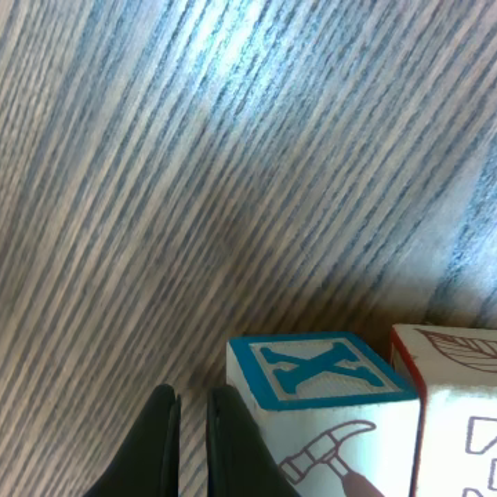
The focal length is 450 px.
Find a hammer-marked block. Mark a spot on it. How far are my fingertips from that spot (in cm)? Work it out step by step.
Where the fingertips would meet: pixel (185, 408), depth ≈ 9.5 cm
Hammer-marked block: pixel (332, 402), depth ≈ 7.6 cm
Forward = object depth - fingertip depth = 7.6 - 9.5 = -1.9 cm
Right of the fingertips ≈ 2.5 cm
Down from the fingertips ≈ -0.8 cm
Distance = sqrt(forward^2 + right^2 + down^2) = sqrt((-1.9)^2 + 2.5^2 + (-0.8)^2) = 3.2 cm
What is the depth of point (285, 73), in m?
0.096
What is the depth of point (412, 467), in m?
0.077
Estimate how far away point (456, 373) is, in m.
0.078
